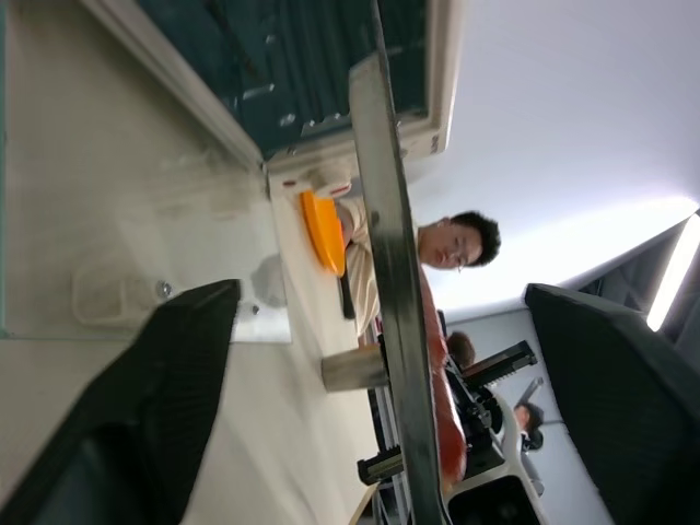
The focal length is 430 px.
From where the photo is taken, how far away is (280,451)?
0.315m

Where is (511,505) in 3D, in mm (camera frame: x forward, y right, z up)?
(195, 75, -111)

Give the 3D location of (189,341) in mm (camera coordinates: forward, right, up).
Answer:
(73, -27, -13)

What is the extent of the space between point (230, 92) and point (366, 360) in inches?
14.22

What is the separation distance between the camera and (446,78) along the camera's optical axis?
344 millimetres

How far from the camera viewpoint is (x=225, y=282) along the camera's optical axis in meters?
0.097

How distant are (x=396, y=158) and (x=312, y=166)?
0.344 metres

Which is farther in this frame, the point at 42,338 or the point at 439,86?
the point at 439,86

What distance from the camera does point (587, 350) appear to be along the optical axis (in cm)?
7.7

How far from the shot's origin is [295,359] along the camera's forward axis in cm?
40.0

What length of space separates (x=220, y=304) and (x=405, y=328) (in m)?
0.038

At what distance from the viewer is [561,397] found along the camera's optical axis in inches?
3.40

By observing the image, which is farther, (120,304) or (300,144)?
(300,144)

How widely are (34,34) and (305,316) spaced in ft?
1.132

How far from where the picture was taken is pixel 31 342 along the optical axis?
14.5 centimetres

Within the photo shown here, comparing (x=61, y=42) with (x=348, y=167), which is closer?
(x=61, y=42)

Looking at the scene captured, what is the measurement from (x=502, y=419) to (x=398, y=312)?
183mm

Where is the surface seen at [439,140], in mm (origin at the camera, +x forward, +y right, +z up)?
(391, 82, 112)

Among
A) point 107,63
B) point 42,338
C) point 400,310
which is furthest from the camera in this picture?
point 107,63

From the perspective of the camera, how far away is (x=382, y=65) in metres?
0.078

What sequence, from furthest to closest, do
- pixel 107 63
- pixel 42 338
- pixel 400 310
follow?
1. pixel 107 63
2. pixel 42 338
3. pixel 400 310

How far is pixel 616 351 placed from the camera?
2.73 inches

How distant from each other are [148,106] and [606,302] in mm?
239
